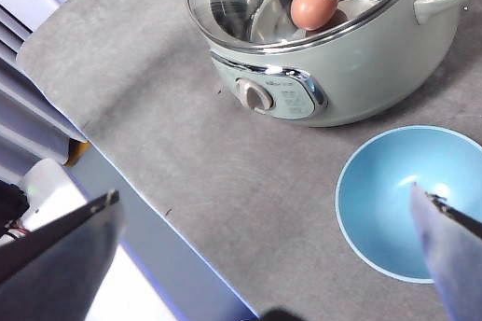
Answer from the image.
Still short of the plate at (376, 206) after the jaws advance 40cm straight ahead? Return a boolean.
Answer: false
What lateral offset do the fingertips have to make up to be aligned with the plate at (376, 206)? Roughly is fine.
Answer: 9cm right
Please report the up or down distance, in the wrist camera image, between the gripper's pointing line and the plate at (376, 206). Roughly is fine.
Answer: 12cm down
